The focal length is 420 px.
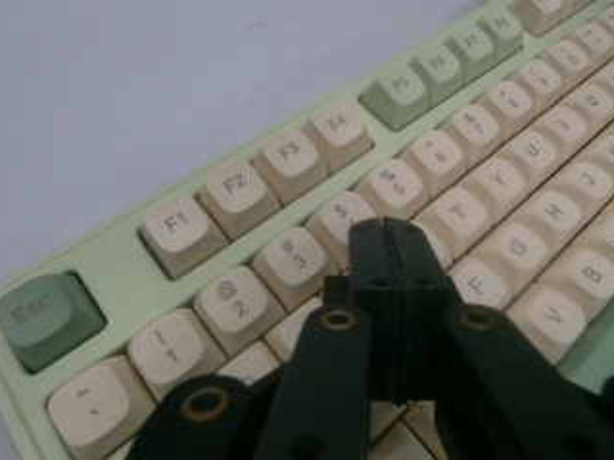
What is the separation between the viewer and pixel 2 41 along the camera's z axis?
0.713 feet

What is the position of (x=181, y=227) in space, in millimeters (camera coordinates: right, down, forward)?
(-33, -1, 114)

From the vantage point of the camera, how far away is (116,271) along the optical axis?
11.7cm

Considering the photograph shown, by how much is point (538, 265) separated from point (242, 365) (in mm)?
85

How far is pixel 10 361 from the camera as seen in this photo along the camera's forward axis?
0.11 m

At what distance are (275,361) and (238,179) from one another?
5.1 cm

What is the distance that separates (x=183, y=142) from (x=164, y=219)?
0.249 ft

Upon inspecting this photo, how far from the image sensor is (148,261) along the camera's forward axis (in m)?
0.12

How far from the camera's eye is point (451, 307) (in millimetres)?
71

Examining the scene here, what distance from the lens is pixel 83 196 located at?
0.17 metres

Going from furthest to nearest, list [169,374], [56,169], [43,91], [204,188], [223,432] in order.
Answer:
1. [43,91]
2. [56,169]
3. [204,188]
4. [169,374]
5. [223,432]

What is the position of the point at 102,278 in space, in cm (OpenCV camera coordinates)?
(-5.5, 1.3, 11.6)

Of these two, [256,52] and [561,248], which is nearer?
[561,248]

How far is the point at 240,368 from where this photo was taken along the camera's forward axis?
0.10m

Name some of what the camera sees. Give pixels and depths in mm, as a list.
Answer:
- keyboard (509, 192): 126 mm

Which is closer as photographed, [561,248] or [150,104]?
[561,248]

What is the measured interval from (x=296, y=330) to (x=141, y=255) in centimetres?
4.9

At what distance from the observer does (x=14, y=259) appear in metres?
0.15
